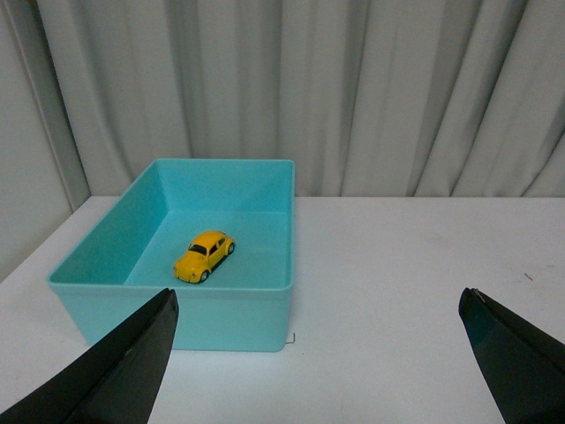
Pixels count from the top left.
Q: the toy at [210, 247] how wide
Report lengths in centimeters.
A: ~4.7 centimeters.
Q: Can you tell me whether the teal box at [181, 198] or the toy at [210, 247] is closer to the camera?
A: The toy.
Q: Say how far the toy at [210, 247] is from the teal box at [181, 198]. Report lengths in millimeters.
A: ~186 millimeters.
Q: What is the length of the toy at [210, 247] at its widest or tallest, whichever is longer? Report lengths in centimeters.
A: ~8.7 centimeters.
